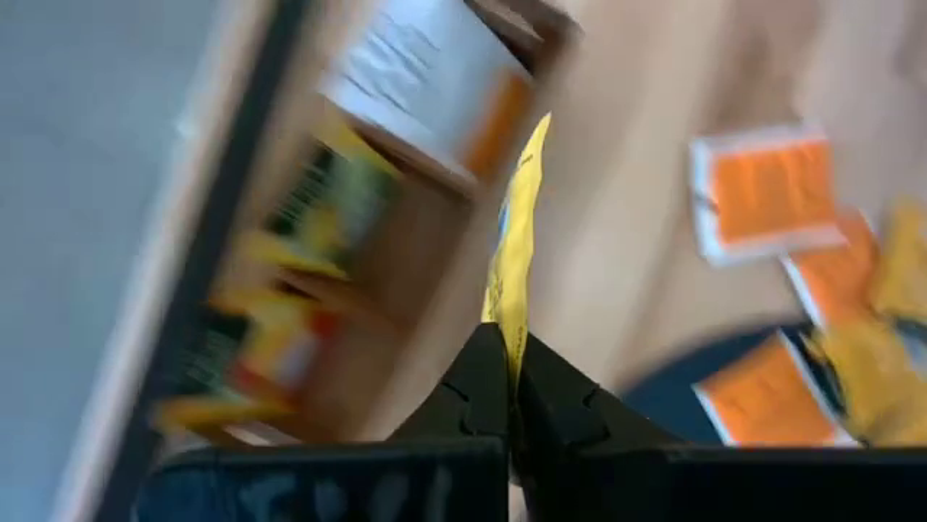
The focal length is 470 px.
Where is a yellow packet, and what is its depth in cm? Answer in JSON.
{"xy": [900, 290], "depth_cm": 26.7}
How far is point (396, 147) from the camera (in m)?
0.216
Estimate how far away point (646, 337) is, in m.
0.275
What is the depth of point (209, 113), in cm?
24.5
